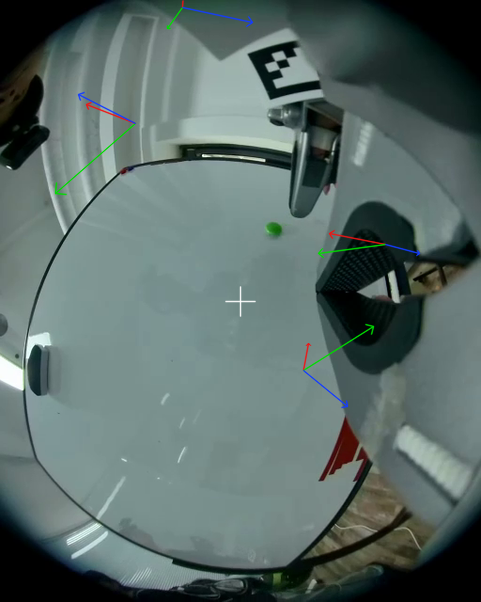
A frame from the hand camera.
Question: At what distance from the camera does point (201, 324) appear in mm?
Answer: about 184 mm

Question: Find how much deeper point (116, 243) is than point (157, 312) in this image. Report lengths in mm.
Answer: about 39 mm

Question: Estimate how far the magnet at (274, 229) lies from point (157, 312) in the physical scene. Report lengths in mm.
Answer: about 238 mm

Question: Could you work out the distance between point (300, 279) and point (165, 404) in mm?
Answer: about 263 mm

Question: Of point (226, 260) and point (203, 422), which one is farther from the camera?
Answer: point (226, 260)

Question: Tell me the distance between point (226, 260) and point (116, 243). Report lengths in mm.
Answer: about 244 mm

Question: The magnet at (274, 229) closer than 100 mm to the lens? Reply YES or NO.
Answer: NO

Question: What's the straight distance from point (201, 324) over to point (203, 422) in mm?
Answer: about 130 mm

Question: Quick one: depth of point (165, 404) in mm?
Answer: about 149 mm

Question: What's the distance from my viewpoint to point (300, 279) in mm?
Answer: about 208 mm

